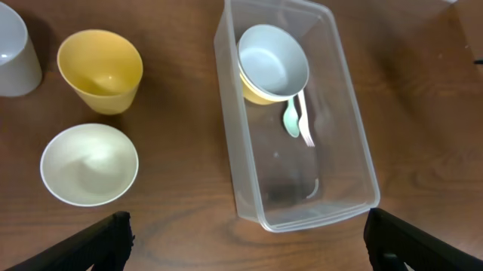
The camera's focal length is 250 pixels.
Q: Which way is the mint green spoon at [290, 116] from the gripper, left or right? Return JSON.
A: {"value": "right"}
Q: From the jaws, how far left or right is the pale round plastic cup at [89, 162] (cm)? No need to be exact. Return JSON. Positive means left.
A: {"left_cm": 18}
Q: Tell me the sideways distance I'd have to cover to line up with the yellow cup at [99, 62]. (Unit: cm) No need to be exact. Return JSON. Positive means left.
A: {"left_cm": 17}
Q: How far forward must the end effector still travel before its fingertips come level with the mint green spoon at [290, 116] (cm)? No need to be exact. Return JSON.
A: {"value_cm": 32}
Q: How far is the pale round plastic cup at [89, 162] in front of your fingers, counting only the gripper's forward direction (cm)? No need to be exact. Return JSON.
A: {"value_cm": 17}
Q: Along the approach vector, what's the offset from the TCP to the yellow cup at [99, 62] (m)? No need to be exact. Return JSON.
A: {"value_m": 0.23}
